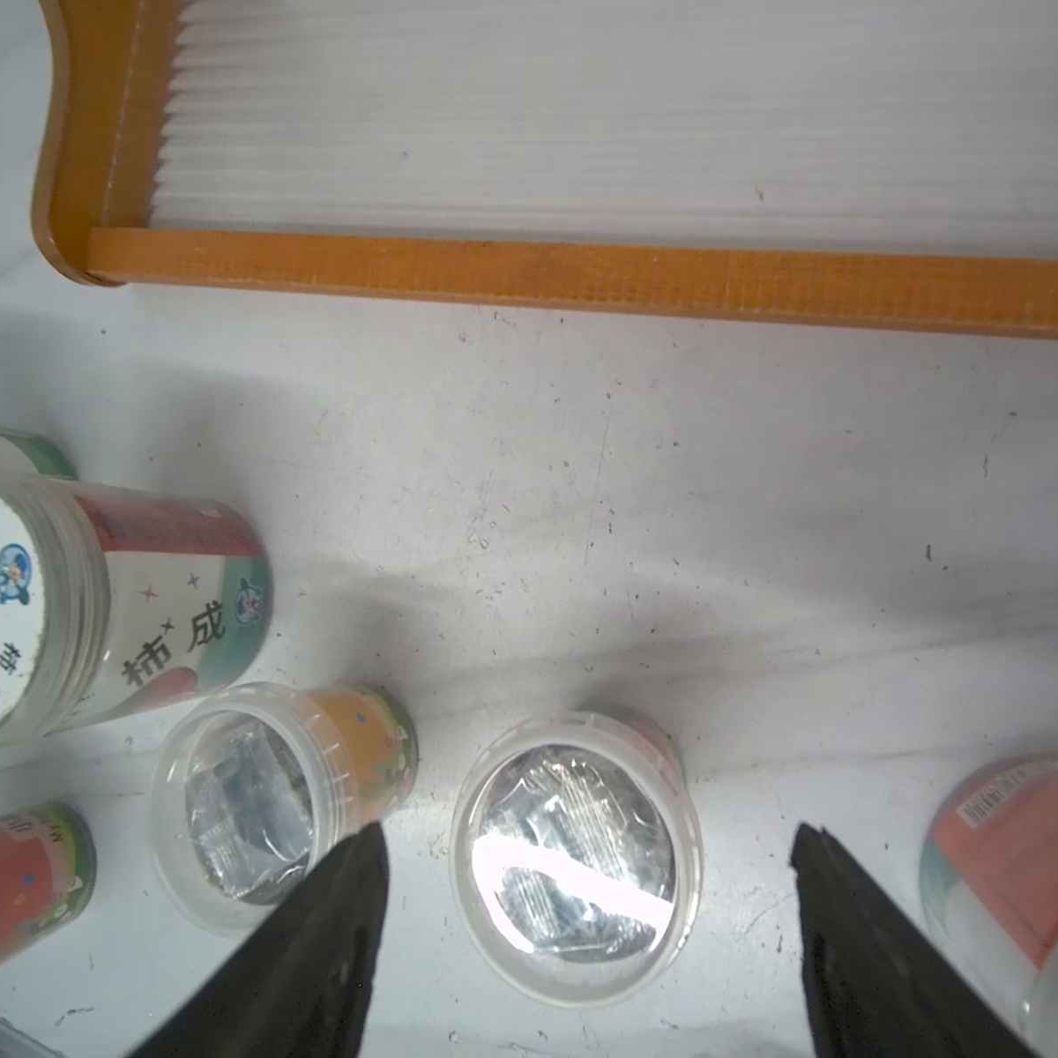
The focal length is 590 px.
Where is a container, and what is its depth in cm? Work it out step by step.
Pixel: (72, 604)
Opposite edges: (38, 477), (100, 720)
Size in pixels = √((100 − 38)² + (720 − 477)²) = 251 px
Real size ≈ 7.9 cm
Depth = focal length × real size ÷ size in pixels = 590 × 7.9 ÷ 251 = 18.6 cm
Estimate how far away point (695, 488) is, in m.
0.21
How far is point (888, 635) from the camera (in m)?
0.20
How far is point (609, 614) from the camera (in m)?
0.22
